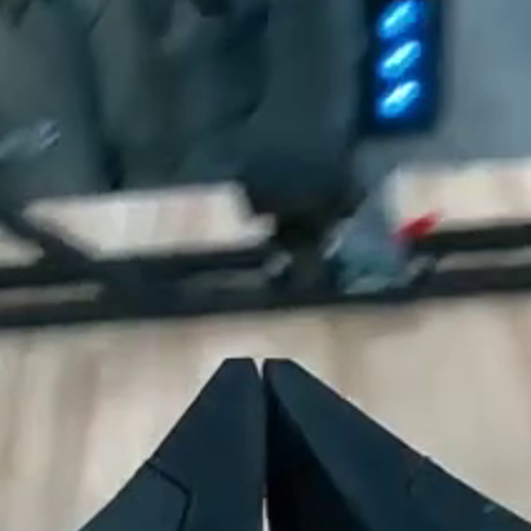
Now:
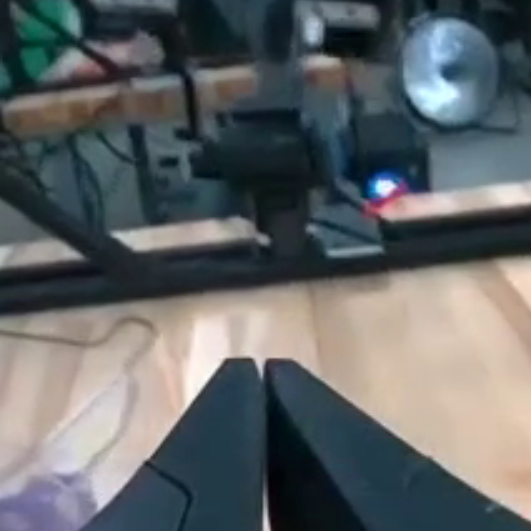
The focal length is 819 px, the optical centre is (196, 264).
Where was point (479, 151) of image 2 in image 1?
out of view
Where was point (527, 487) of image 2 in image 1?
out of view
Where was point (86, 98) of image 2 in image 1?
out of view
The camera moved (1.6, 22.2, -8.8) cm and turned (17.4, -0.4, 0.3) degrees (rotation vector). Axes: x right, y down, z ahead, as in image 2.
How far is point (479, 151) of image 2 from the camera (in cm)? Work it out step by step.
Same point in image 1: out of view, so can't triangulate
Estimated depth ≈ 360.2 cm
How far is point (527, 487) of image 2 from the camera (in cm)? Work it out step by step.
Same point in image 1: out of view, so can't triangulate
Estimated depth ≈ 44.7 cm
